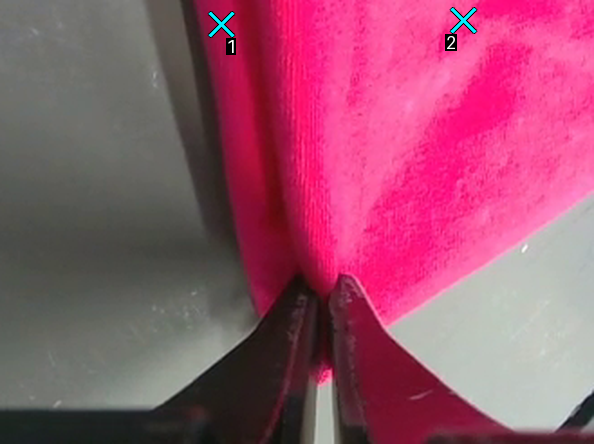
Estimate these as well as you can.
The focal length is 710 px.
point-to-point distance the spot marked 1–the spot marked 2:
2.4 inches
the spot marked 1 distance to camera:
4.3 inches
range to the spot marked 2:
5.8 inches
